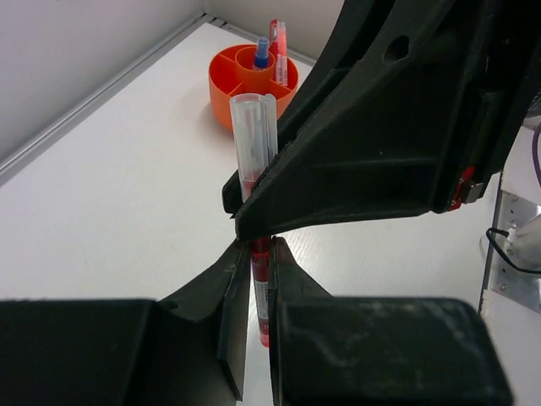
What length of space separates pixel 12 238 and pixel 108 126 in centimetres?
22.8

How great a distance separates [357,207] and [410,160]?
26mm

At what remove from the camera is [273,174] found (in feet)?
0.369

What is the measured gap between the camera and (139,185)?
508 millimetres

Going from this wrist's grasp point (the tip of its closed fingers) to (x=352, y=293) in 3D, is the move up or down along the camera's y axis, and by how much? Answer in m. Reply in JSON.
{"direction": "down", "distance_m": 0.102}

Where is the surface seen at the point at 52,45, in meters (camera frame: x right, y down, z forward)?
(-0.354, -0.261, 0.525)

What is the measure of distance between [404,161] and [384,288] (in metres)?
0.387

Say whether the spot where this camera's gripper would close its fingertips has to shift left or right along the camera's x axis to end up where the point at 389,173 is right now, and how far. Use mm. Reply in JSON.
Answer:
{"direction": "right", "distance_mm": 51}

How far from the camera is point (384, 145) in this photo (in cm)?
11.7

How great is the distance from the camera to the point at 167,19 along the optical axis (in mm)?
722

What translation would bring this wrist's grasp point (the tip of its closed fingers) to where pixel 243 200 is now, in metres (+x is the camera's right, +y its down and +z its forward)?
(-0.005, -0.019, -0.026)

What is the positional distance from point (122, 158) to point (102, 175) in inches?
1.62

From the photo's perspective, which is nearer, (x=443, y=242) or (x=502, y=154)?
(x=502, y=154)

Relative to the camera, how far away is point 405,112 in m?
0.113

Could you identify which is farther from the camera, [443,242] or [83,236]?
[443,242]

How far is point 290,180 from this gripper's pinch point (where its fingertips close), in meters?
0.045

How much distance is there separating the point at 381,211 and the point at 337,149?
0.033 metres

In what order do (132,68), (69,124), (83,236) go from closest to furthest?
(83,236) → (69,124) → (132,68)

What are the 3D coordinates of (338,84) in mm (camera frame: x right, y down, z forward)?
(24, -45, 119)

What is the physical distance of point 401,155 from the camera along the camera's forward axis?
119 millimetres

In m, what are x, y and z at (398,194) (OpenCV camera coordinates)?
(0.050, -0.005, 0.132)

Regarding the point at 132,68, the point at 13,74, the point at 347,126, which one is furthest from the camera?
the point at 132,68

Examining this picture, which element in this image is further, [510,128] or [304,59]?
[304,59]

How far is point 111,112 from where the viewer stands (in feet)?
1.891

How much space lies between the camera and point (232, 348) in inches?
3.10

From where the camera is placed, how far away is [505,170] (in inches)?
23.95
